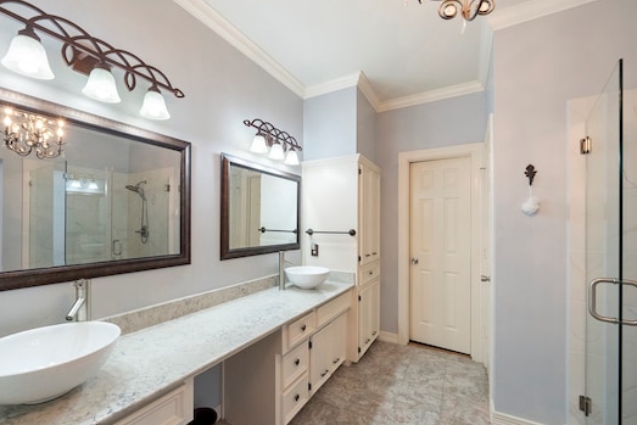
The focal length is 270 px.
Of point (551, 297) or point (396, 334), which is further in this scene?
point (396, 334)

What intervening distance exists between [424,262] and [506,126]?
1.63 m

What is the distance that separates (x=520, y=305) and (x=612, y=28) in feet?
5.49

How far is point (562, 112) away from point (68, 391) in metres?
2.73

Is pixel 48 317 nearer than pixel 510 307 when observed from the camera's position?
Yes

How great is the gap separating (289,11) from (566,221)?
7.12 feet

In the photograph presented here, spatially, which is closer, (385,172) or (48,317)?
(48,317)

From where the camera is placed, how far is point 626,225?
58.0 inches

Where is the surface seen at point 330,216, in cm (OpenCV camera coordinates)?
(10, 5, 260)

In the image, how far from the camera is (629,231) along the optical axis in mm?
1474

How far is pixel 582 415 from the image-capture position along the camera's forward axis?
1.59m

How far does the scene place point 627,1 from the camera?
1692 millimetres

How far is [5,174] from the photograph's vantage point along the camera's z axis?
0.93 m

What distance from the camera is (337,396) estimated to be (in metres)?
2.00

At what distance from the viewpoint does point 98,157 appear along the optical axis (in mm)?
1222

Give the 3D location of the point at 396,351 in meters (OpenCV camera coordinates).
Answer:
(0.79, 1.44, 2.79)

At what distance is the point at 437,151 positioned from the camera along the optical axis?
2915mm

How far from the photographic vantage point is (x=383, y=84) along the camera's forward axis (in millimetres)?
2798

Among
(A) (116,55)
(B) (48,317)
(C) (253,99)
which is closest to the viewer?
(B) (48,317)

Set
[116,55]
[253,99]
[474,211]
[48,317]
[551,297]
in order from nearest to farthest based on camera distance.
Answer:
[48,317], [116,55], [551,297], [253,99], [474,211]

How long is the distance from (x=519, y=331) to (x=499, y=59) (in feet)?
5.84

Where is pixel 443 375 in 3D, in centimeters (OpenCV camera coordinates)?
(108, 143, 238)

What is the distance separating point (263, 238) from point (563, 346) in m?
2.07
